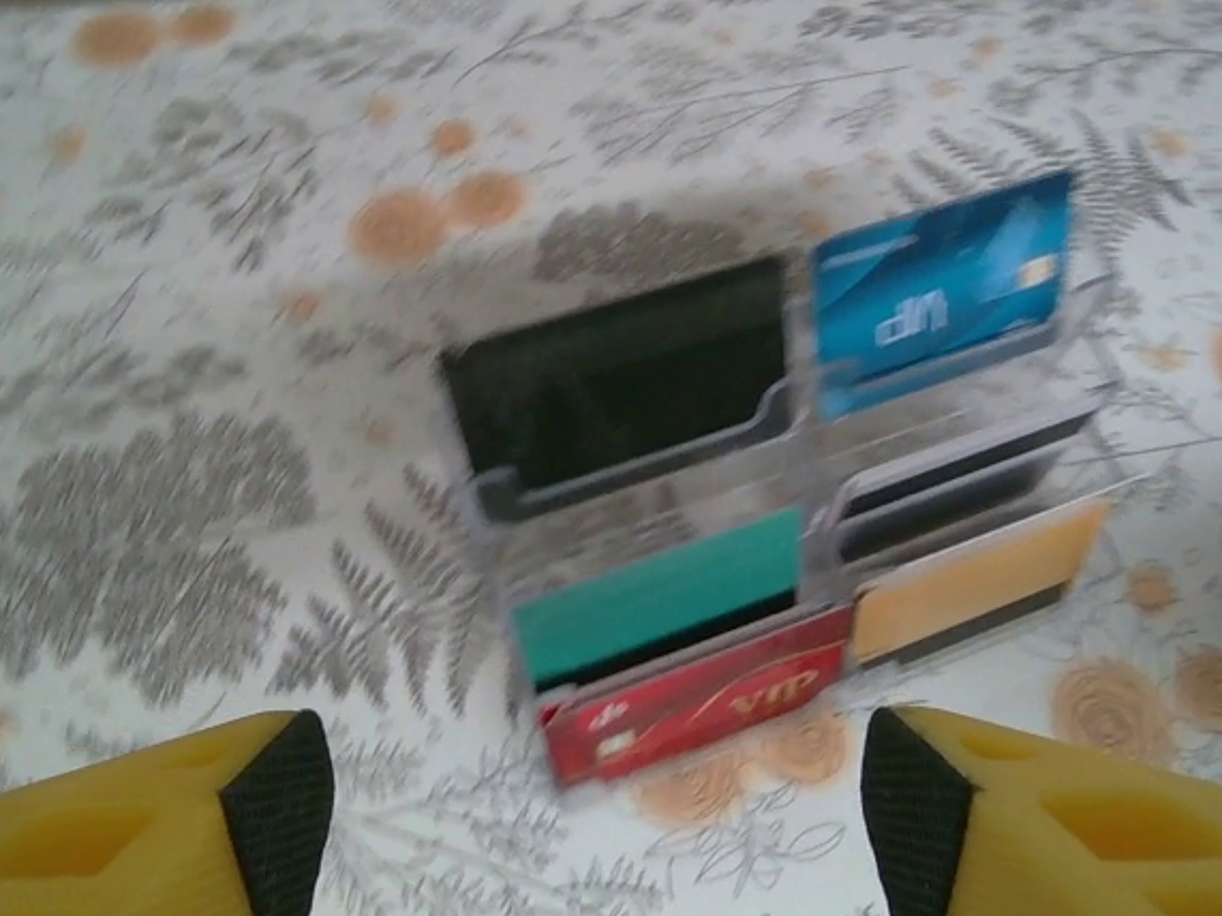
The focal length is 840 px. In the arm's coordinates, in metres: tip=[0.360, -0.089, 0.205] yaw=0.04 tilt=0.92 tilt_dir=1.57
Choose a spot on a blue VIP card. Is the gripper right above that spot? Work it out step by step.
Blue VIP card: pixel (925, 287)
Spot straight below the gripper: (562, 822)
Error right in the picture ≈ 0.101 m
Error up in the picture ≈ 0.133 m
Picture right, in the arm's axes = (cos(yaw), sin(yaw)) = (cos(0.04), sin(0.04)) = (0.999, 0.040)
Picture up, in the arm's axes = (-sin(yaw), cos(yaw)) = (-0.040, 0.999)
Move = error right × picture right + error up × picture up = 0.101 × (0.999, 0.040) + 0.133 × (-0.040, 0.999) = (0.096, 0.137) m
Goal = tip + move = (0.360, -0.089) + (0.096, 0.137) = (0.456, 0.048) m
Distance to move = √(0.096² + 0.137²) = 0.167 m
Lined up (within 0.02 m)? 0.167 ≥ 0.02, so no
